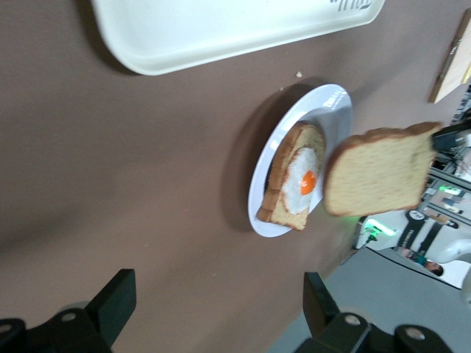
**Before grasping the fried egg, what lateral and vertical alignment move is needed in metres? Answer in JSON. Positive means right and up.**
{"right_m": 0.087, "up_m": 0.035}

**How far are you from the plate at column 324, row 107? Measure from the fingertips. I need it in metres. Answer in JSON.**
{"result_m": 0.276}

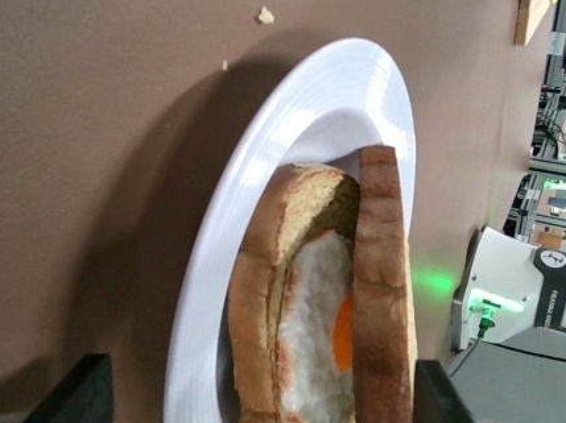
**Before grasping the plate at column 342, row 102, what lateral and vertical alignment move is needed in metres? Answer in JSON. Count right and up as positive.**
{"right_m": 0.030, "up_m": 0.096}

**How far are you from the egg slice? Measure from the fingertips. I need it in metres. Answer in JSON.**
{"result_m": 0.042}

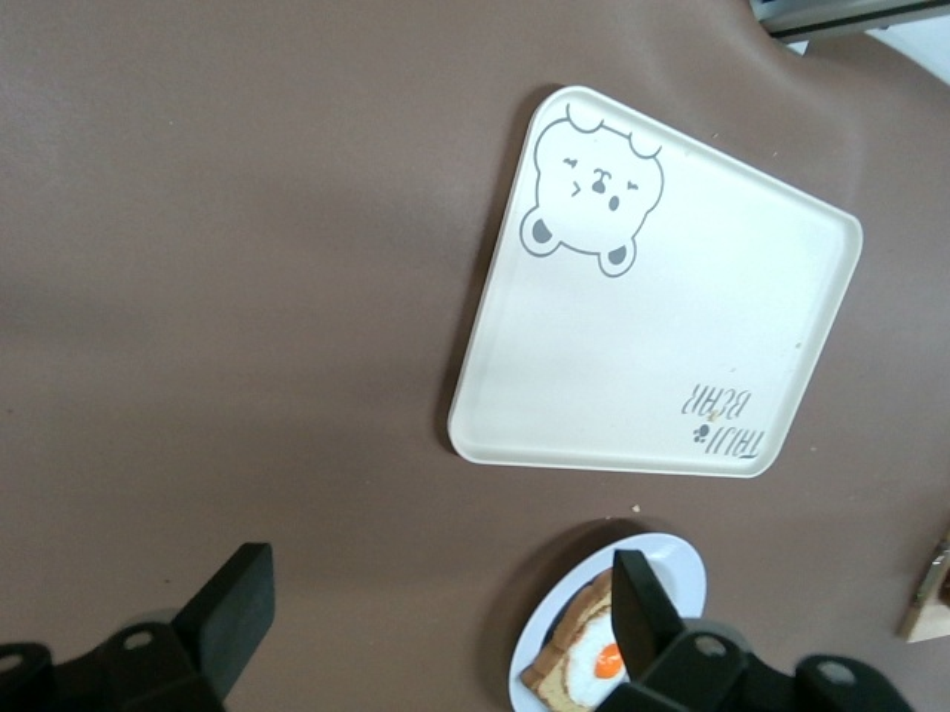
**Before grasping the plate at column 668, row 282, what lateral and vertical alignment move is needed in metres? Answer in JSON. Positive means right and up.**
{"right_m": 0.162, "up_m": 0.100}

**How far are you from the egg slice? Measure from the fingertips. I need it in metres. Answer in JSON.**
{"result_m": 0.416}

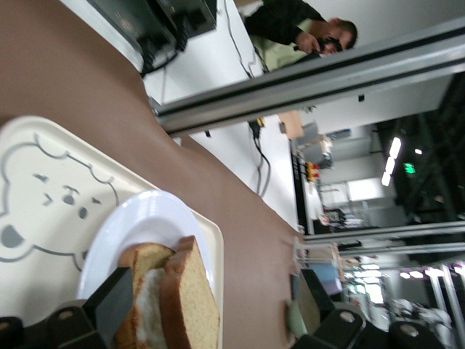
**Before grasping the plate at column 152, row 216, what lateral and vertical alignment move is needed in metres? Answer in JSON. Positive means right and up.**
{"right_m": -0.082, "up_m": 0.006}

